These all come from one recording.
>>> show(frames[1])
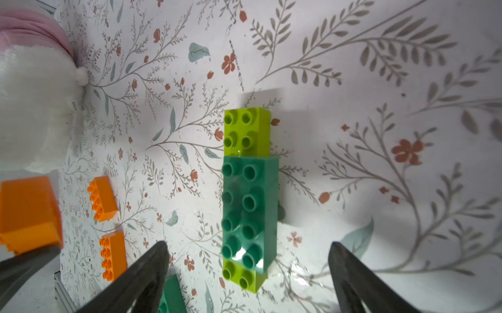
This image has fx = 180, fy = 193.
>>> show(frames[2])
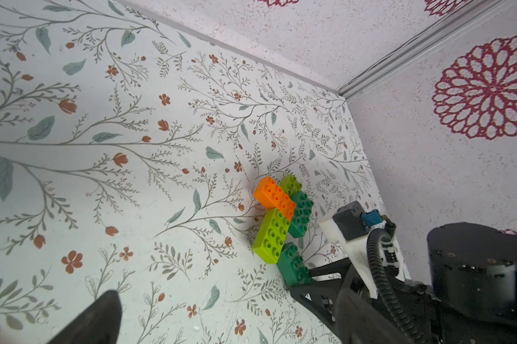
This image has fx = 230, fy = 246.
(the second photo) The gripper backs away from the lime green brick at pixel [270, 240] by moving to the left.
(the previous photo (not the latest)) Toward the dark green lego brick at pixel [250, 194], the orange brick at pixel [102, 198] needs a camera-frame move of 24.2 centimeters right, 4.7 centimeters up and 18.7 centimeters back.
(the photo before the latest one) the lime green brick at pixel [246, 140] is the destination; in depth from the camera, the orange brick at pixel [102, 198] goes closer
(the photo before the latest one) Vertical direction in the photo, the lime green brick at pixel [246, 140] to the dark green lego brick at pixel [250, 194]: down.
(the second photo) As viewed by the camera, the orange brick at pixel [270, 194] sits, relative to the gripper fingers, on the right.
